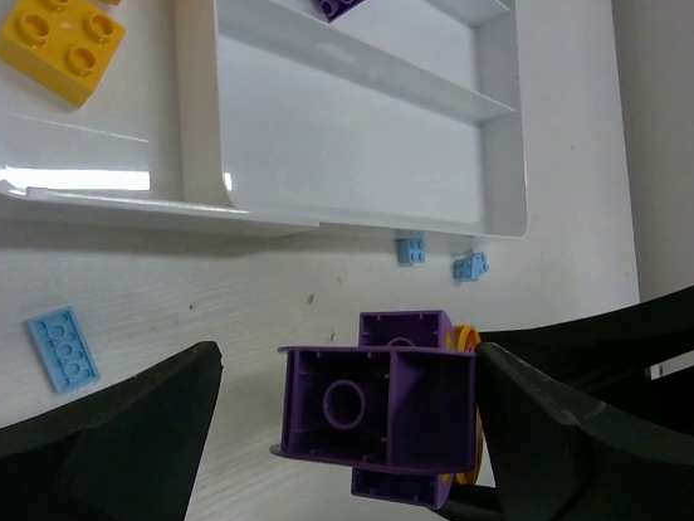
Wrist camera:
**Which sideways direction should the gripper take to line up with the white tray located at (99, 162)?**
left

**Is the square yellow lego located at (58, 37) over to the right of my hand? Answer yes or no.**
no

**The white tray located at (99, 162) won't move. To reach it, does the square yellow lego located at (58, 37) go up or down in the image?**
down

